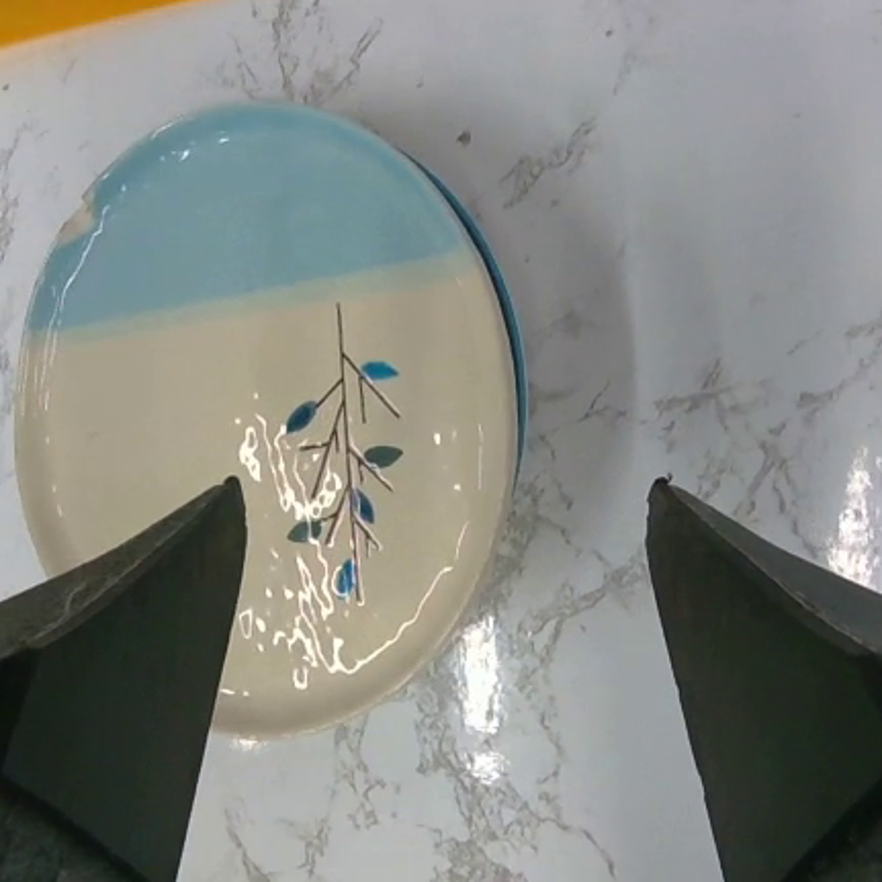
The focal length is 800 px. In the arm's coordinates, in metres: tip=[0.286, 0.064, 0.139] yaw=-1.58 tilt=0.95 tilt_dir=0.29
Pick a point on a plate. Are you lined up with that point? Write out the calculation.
Plate: at (269, 307)
Spot straight below the gripper: (592, 464)
Error right in the picture ≈ -0.095 m
Error up in the picture ≈ 0.052 m
Picture right, in the arm's axes = (cos(yaw), sin(yaw)) = (cos(-1.58), sin(-1.58)) = (-0.009, -1.000)
Picture up, in the arm's axes = (-sin(yaw), cos(yaw)) = (1.000, -0.009)
Move = error right × picture right + error up × picture up = -0.095 × (-0.009, -1.000) + 0.052 × (1.000, -0.009) = (0.053, 0.095) m
Goal = tip + move = (0.286, 0.064) + (0.053, 0.095) = (0.339, 0.159) m
Distance to move = √(0.053² + 0.095²) = 0.109 m
Lined up (within 0.02 m)? 0.109 ≥ 0.02, so no
